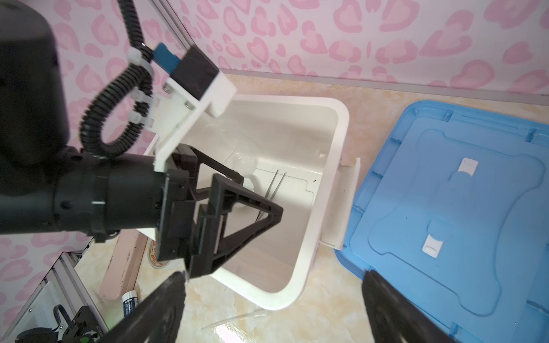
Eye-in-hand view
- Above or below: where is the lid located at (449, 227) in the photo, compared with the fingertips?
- above
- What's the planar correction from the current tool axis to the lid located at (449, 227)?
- right: 10.5 in, then down: 4.4 in
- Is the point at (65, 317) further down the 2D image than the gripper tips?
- yes
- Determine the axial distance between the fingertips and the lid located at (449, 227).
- ~6.2 in
